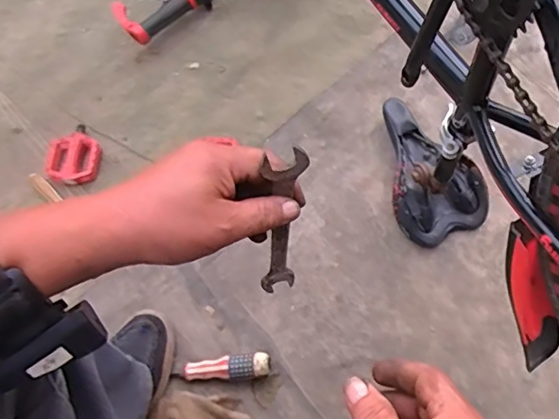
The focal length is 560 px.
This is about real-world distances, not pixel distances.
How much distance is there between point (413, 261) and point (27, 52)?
28.92 inches

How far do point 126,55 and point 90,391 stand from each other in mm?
566

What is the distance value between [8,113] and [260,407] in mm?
610

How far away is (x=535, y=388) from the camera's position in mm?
727

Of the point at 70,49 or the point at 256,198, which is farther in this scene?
the point at 70,49

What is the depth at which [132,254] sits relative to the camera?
1.194ft

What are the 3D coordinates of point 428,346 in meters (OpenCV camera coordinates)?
(0.207, 0.190, 0.760)

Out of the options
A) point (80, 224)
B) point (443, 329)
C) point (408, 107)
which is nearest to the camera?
point (80, 224)

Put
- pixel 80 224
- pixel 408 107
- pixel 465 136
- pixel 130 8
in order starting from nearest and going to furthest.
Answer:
1. pixel 80 224
2. pixel 465 136
3. pixel 408 107
4. pixel 130 8

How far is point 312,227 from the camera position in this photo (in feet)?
2.662

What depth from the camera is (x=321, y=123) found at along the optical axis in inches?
33.83

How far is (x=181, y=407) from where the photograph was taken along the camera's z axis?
74.4cm

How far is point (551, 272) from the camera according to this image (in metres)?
0.521

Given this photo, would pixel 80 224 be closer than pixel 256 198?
Yes

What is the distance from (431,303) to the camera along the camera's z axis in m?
0.762

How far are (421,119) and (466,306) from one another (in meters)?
0.302

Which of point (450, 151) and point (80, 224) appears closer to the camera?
point (80, 224)

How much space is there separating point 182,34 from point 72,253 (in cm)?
68.3

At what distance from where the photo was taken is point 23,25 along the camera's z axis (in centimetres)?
102.6

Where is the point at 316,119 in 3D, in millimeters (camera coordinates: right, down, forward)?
(59, -140, 861)

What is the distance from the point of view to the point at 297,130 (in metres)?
0.865

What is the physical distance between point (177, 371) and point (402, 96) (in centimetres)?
52.0

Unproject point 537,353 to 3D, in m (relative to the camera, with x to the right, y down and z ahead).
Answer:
(0.320, 0.180, 0.661)
